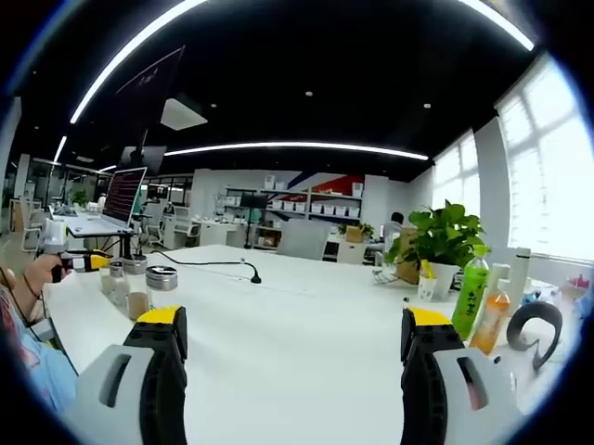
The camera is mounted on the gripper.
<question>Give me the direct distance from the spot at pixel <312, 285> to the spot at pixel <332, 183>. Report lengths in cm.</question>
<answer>488.1</answer>
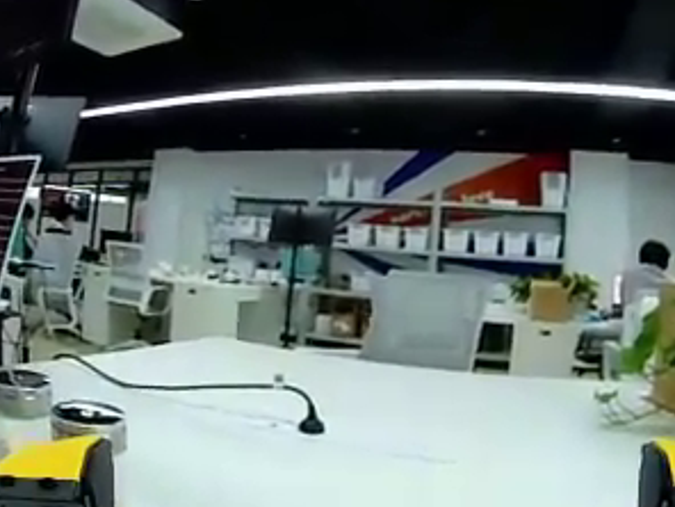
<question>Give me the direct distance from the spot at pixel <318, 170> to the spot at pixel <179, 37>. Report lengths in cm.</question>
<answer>269.5</answer>
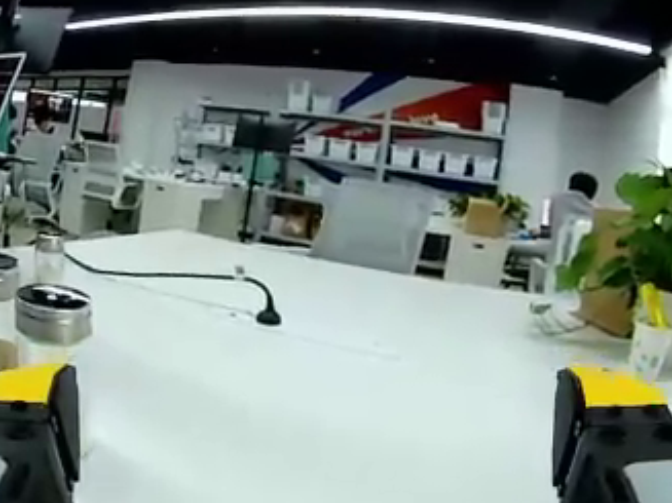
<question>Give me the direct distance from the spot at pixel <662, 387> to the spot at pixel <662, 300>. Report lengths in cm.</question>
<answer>13.3</answer>
